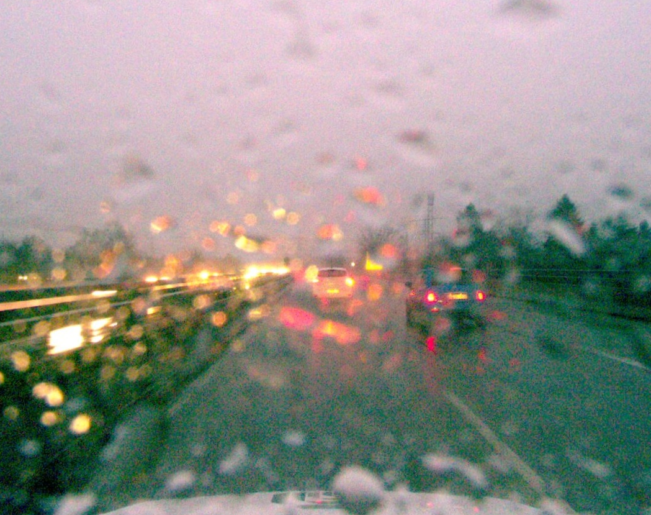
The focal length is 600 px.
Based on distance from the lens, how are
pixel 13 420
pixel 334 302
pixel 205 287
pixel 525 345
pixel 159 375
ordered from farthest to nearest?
1. pixel 334 302
2. pixel 205 287
3. pixel 525 345
4. pixel 159 375
5. pixel 13 420

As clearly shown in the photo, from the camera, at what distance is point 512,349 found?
534 inches

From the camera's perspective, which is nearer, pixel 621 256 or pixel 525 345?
pixel 525 345

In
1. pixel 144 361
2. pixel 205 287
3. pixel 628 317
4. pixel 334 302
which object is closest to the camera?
pixel 144 361

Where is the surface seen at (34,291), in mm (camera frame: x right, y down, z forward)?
(-4276, 486, 8695)

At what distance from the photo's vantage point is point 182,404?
675 cm

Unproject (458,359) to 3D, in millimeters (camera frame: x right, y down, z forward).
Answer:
(2981, 2272, 13629)

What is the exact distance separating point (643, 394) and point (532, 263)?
22.5ft

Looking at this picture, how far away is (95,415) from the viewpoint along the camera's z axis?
5.82 m

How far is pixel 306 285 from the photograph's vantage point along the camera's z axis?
77.3 ft

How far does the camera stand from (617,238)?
35729 mm

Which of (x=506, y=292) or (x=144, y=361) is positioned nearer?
(x=144, y=361)

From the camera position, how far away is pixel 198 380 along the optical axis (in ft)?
26.1

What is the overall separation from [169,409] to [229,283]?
72.4 feet

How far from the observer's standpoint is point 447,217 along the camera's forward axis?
46.1 feet

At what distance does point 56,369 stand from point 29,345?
1.55 feet

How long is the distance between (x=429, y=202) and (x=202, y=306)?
5.83m

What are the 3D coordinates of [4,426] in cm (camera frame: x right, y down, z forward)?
(-289, 149, 531)

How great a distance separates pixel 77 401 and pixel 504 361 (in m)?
9.78

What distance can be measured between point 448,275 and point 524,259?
1711mm

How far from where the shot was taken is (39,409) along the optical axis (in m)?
6.01

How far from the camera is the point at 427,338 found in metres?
13.7

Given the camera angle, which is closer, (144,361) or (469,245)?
(144,361)
